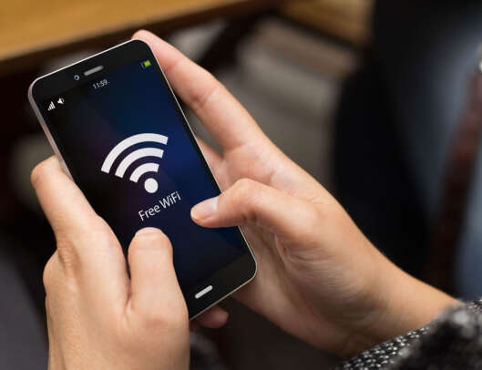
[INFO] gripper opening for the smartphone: 62 mm.
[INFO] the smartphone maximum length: 141 mm.
